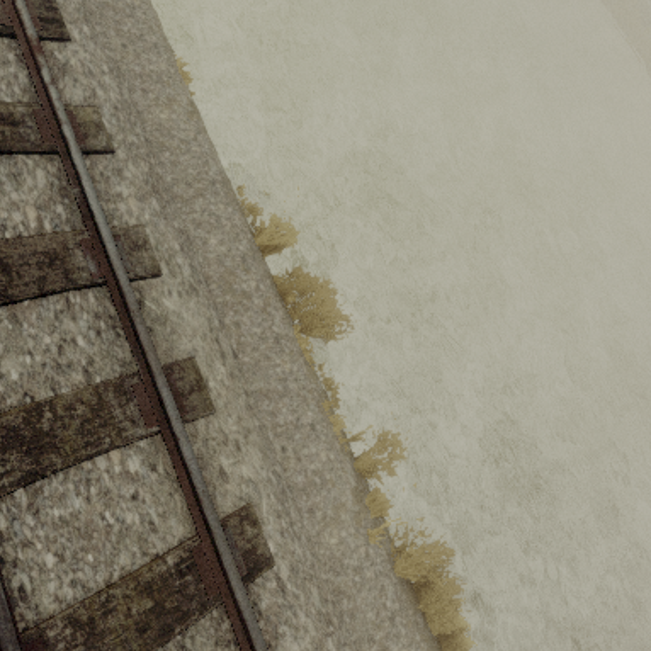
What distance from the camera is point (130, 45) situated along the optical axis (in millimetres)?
6180

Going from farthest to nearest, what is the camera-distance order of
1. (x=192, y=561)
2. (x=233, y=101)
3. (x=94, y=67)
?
(x=233, y=101), (x=94, y=67), (x=192, y=561)

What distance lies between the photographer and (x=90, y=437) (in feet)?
14.0

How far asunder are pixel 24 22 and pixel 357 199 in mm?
5684

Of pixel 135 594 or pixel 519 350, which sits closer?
pixel 135 594

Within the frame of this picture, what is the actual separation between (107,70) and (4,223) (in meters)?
2.36

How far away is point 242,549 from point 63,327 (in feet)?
7.91

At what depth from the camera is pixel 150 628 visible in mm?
4110

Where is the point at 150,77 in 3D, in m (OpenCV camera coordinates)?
(-2.11, -2.99, 6.20)

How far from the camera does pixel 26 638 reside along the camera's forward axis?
363 cm

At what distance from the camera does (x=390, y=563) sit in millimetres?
5977

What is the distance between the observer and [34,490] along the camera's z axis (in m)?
3.98

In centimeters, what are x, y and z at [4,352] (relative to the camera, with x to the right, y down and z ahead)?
(-251, 20, 414)

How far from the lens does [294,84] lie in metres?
9.62

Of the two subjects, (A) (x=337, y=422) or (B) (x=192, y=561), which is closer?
(B) (x=192, y=561)

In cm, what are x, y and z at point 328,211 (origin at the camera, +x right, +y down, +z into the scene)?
(3, -190, 880)

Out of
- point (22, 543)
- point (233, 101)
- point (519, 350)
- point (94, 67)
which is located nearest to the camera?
point (22, 543)

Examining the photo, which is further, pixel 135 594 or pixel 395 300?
pixel 395 300

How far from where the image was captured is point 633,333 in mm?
13550

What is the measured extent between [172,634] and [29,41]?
539 centimetres

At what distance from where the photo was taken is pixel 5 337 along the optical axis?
4.18 m

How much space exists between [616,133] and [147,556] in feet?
69.7

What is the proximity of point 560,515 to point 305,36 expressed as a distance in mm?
9800
